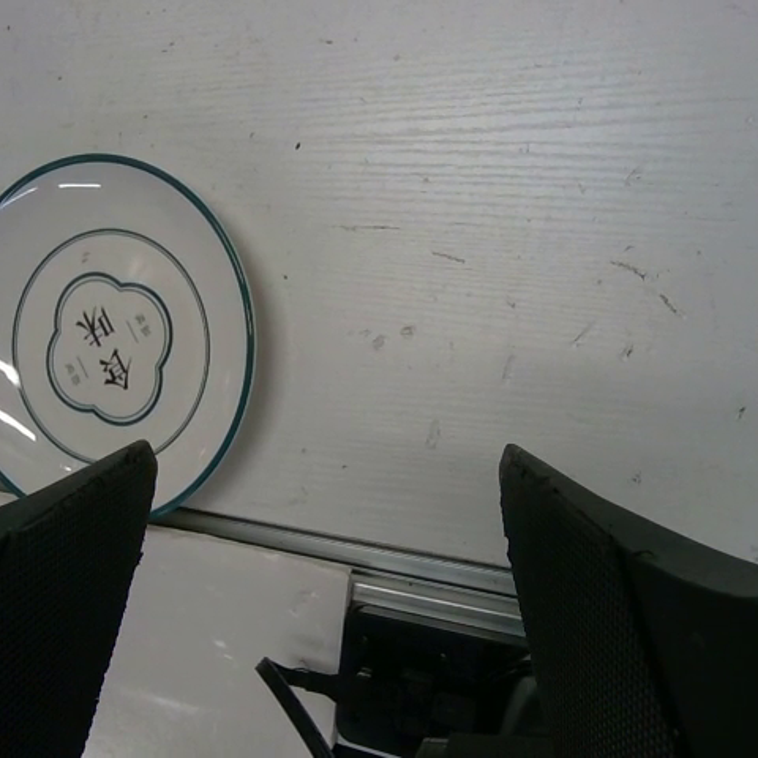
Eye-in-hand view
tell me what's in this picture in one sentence a white plate with a green rim and chinese characters in the middle sits on a scuffed white wood-grain surface, with two dark gripper fingers, a metal edge and some black equipment toward the bottom.
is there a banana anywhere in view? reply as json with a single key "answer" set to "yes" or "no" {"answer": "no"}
What side-to-side motion aligns the claw with the metal strip @ 321,545? In mm, please. Left 9 mm
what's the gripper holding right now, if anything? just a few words nothing, it's empty
